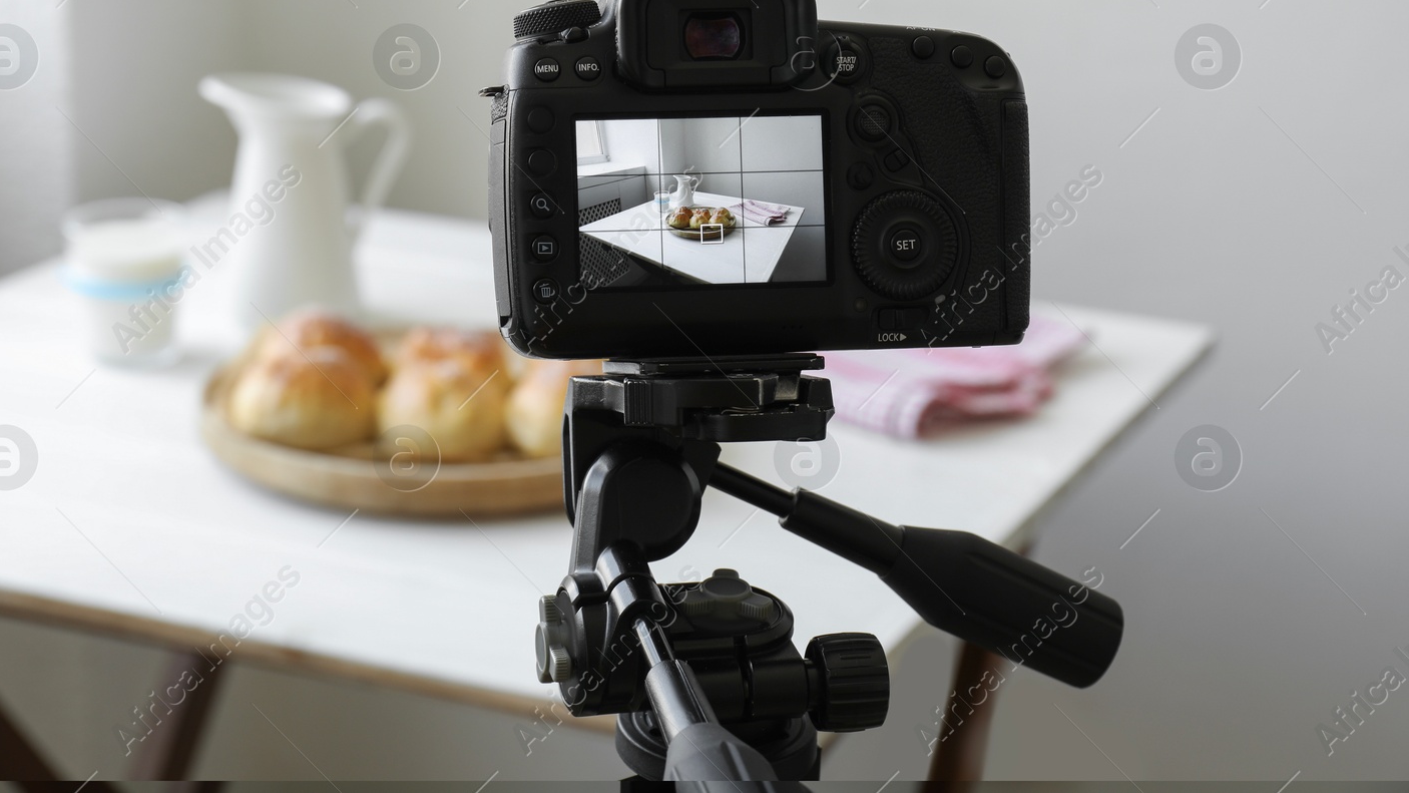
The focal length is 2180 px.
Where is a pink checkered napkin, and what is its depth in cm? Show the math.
Location: (949, 381)
Edges: (837, 400), (1084, 340)
Size in the image = √((1084 − 837)² + (400 − 340)²) = 254 px
Physical size ≈ 16.9 cm
Depth = focal length × physical size / size in the image = 2180 × 16.9 / 254 = 145.0 cm
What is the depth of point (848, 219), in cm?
87.7
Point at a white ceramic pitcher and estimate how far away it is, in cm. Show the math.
Location: (303, 205)
Edges: (294, 308), (303, 76)
Size in the image = √((303 − 294)² + (308 − 76)²) = 232 px
Physical size ≈ 16.5 cm
Depth = focal length × physical size / size in the image = 2180 × 16.5 / 232 = 155.0 cm
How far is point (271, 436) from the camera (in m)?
1.328
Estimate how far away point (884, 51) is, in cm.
87.8
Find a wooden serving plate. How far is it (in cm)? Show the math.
Location: (379, 476)
Edges: (202, 437), (561, 504)
Size in the image = √((561 − 202)² + (504 − 437)²) = 365 px
Physical size ≈ 21.6 cm
Depth = focal length × physical size / size in the image = 2180 × 21.6 / 365 = 129.0 cm
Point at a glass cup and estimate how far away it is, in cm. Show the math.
Location: (126, 276)
Edges: (117, 199), (136, 364)
Size in the image = √((136 − 117)² + (364 − 199)²) = 166 px
Physical size ≈ 11.4 cm
Depth = focal length × physical size / size in the image = 2180 × 11.4 / 166 = 149.7 cm
